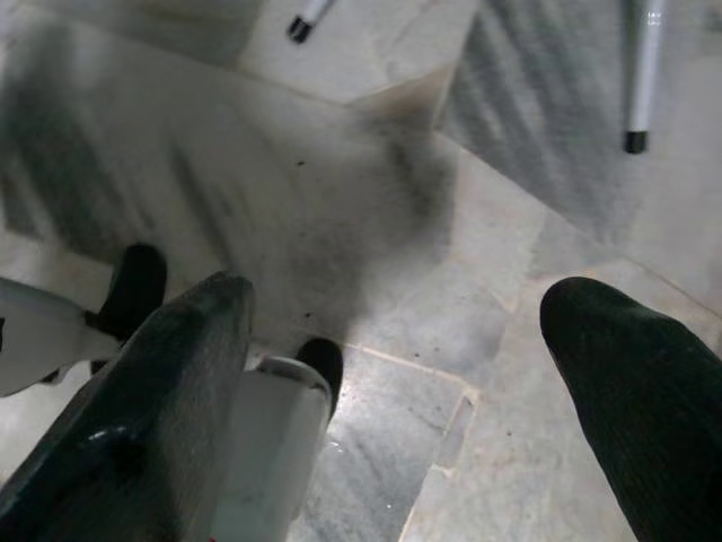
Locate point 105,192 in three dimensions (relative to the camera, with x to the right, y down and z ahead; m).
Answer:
(-0.352, -0.108, 0.634)

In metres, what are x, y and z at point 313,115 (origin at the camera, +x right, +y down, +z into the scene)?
(-0.066, -0.217, 0.644)

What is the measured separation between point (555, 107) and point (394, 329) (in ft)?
1.281

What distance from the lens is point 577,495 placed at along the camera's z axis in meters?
0.638

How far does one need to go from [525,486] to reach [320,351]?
339 mm

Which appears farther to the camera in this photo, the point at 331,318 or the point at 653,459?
the point at 331,318

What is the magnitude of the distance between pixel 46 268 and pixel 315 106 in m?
0.432

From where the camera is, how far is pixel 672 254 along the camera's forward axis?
0.653 m

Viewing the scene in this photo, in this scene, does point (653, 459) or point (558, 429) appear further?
point (558, 429)

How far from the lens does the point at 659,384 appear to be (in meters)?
0.064

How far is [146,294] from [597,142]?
661 mm

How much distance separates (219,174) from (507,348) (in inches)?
18.42

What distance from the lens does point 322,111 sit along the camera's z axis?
2.116 ft

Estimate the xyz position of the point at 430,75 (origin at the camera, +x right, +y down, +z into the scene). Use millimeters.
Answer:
(101, -278, 651)

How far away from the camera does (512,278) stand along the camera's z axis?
2.120ft

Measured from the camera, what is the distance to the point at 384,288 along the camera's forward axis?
638 millimetres

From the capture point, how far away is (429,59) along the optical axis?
65.2 centimetres

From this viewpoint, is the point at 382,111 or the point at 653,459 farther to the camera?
the point at 382,111

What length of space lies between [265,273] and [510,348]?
355 mm

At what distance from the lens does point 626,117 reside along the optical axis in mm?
651

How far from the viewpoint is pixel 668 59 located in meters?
0.645
